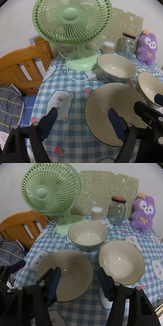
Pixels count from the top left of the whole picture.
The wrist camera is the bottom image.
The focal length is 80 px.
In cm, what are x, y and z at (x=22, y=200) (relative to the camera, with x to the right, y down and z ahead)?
(-41.6, -33.1, 36.5)

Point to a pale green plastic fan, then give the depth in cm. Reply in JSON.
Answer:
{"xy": [50, 191], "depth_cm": 16.6}

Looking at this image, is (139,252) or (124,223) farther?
(124,223)

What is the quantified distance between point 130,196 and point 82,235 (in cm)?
36.3

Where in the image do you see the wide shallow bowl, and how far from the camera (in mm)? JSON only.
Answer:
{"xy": [72, 273], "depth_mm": 187}

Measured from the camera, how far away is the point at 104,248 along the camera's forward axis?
0.627ft

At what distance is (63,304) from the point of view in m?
0.155

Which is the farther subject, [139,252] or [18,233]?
[18,233]

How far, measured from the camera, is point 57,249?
29.0cm

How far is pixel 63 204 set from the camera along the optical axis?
213 millimetres

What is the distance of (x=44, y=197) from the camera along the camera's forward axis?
0.178 meters

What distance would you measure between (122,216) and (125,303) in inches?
13.86

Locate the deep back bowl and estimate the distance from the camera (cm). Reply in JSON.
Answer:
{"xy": [88, 237], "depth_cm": 27.6}

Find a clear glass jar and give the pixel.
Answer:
(117,213)

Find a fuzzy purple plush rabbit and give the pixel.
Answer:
(142, 213)

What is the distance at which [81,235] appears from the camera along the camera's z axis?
277 mm

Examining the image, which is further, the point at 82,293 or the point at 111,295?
the point at 82,293

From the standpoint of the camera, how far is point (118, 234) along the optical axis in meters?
0.313

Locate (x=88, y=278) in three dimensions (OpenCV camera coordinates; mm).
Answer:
(14, 67, 144)

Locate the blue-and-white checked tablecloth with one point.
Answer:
[155, 283]

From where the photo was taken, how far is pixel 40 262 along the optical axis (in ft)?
0.830

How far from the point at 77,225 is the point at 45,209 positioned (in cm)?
13.1

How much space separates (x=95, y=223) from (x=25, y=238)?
0.723 metres
